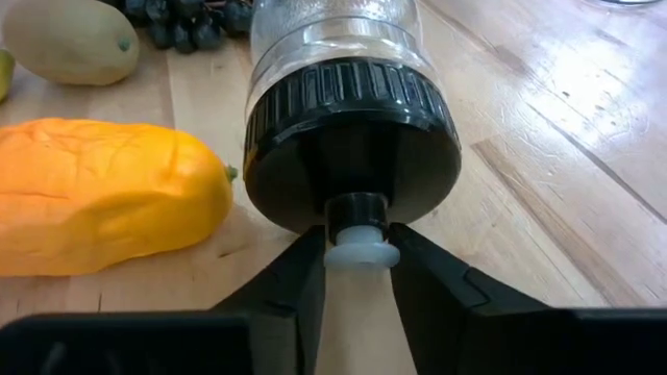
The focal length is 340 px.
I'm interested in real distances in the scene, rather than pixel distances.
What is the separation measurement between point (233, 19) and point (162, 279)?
0.527 ft

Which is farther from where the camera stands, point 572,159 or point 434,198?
point 572,159

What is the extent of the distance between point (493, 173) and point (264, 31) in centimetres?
11.2

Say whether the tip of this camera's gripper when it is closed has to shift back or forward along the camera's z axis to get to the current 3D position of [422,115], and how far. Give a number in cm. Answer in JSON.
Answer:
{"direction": "back", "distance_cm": 1.8}

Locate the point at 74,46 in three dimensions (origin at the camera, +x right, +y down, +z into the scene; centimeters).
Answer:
(-13.5, -7.5, 17.7)

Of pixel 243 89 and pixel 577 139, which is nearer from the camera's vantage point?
pixel 577 139

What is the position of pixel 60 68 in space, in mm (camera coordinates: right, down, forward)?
(-147, -65, 182)

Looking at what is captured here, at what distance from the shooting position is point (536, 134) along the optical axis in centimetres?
16.0

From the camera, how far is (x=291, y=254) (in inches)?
3.20

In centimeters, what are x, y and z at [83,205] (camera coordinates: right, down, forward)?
(-7.0, 0.5, 9.5)

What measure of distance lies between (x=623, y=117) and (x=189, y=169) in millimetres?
199

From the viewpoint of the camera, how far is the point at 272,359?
0.043m

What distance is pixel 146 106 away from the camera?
0.191 meters

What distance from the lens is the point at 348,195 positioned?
102 millimetres

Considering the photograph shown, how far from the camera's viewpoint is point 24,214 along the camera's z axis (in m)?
0.095

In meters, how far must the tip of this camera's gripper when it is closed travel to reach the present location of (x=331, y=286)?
0.024

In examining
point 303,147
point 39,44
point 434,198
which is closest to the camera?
point 303,147

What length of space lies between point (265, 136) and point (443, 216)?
0.266 feet

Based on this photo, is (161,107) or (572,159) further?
(161,107)

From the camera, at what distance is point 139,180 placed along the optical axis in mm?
101

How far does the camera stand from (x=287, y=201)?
107 millimetres

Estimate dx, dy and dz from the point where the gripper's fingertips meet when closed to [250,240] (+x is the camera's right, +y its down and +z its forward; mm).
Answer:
(-43, 2, 27)

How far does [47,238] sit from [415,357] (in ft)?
0.355

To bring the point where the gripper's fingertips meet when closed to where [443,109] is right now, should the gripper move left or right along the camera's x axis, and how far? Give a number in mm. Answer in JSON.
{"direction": "right", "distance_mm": 23}

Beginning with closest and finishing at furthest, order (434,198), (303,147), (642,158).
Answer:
(303,147)
(434,198)
(642,158)

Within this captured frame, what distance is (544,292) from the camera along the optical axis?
11.6 centimetres

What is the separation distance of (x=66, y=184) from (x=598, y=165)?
0.659 feet
